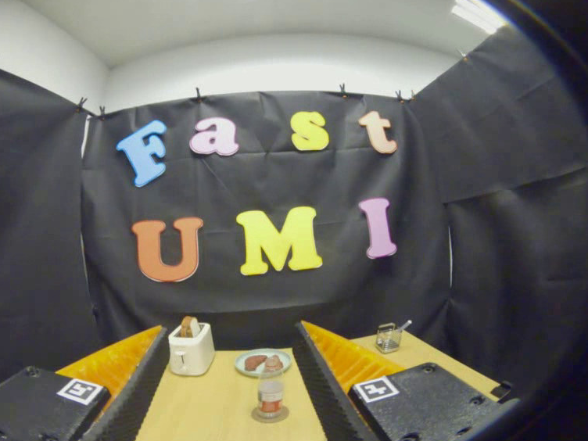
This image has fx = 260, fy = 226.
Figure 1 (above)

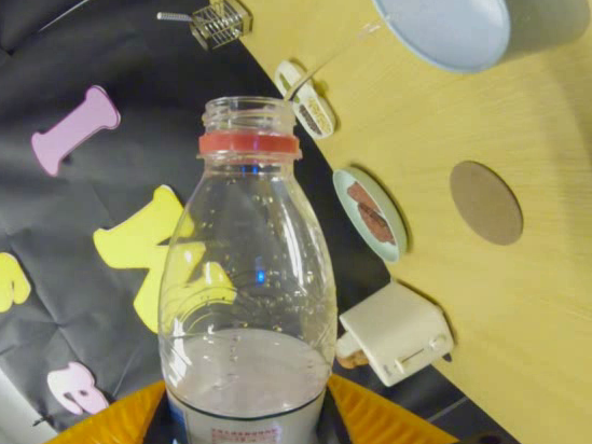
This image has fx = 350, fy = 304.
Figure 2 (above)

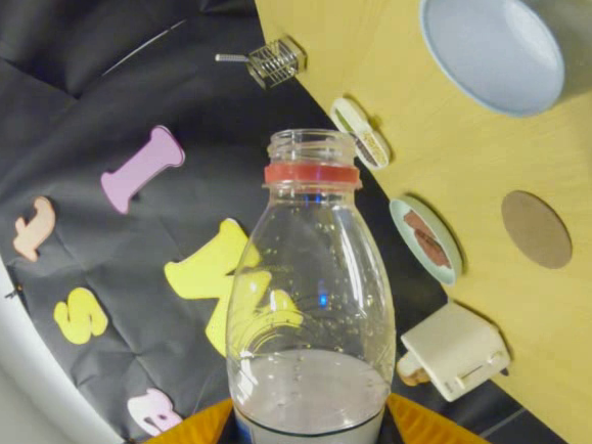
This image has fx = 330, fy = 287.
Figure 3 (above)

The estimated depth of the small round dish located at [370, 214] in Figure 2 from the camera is 58.3 cm.
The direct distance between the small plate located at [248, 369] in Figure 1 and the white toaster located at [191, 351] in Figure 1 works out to 19.2 cm.
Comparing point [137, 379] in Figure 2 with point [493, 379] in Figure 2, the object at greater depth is point [137, 379] in Figure 2.
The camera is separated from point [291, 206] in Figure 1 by 111.4 cm.
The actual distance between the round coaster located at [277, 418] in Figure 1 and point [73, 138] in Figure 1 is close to 150.1 cm.
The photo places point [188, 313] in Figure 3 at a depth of 90.4 cm.
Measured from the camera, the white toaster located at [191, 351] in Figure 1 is 63.4 cm away.
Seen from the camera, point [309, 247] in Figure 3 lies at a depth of 9.8 cm.
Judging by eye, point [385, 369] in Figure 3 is 10.0 cm from the camera.
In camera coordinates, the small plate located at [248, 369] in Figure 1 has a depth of 66.6 cm.
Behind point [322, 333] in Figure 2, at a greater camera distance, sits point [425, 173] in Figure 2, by 30.4 cm.
